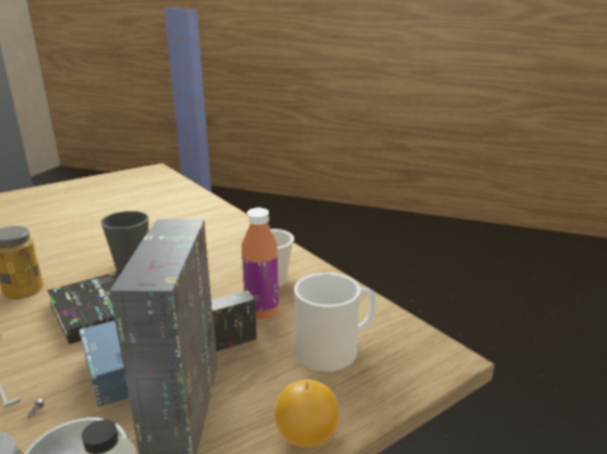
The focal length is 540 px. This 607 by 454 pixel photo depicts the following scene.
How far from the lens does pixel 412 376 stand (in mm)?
720

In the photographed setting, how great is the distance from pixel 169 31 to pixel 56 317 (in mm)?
2093

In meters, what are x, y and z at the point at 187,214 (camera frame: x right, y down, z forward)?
(-0.265, -0.027, 1.237)

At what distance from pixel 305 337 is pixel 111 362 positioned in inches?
9.80

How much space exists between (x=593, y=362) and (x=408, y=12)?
1.807 metres

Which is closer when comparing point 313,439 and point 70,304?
point 313,439

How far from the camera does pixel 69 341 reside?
2.581 feet

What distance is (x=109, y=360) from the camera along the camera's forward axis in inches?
26.66

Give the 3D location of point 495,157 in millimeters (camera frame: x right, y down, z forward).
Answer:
(1000, -358, 2767)

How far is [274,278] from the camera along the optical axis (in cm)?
83.1

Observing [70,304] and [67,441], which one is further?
[70,304]

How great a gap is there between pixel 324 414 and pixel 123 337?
228 mm

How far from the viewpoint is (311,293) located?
77.3 centimetres

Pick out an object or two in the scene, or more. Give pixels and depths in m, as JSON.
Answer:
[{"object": "mug", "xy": [328, 325], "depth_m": 0.700}, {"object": "box", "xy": [168, 340], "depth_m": 0.516}]

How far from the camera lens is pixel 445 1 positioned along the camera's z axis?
2575 millimetres

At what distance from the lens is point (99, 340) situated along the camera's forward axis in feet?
2.351

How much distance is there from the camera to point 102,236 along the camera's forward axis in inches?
44.48
